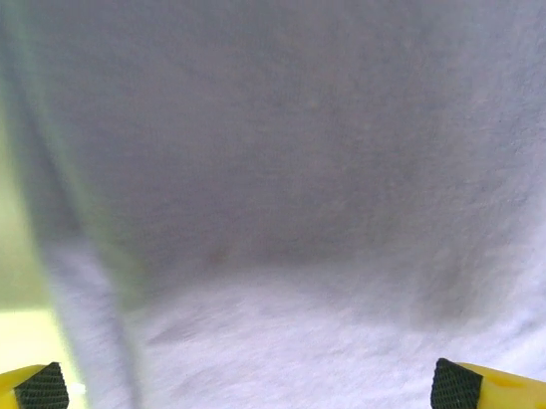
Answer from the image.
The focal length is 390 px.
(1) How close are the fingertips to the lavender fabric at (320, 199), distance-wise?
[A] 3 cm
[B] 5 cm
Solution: [B] 5 cm
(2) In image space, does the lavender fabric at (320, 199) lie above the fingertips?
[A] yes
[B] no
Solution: [A] yes
